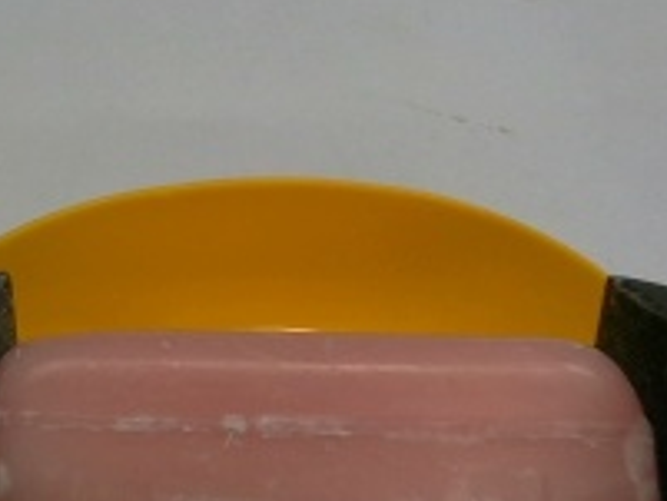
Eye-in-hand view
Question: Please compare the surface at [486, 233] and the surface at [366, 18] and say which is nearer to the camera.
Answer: the surface at [486, 233]

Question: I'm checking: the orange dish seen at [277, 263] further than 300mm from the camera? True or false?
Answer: false

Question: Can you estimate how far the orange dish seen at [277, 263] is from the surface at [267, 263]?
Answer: roughly 2mm

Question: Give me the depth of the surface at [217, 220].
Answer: roughly 128mm

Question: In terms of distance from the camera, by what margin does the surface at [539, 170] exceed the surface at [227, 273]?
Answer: roughly 93mm

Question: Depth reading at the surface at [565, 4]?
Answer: roughly 268mm

